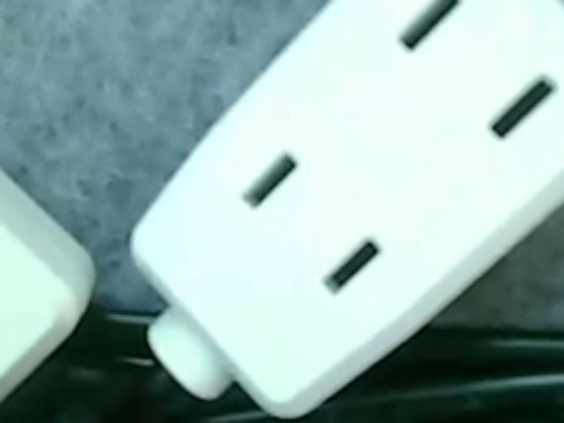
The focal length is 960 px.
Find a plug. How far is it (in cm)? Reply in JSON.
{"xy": [443, 103], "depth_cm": 11.1}
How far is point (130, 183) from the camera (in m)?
0.16
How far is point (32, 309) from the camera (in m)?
0.12
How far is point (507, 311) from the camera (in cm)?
15.0
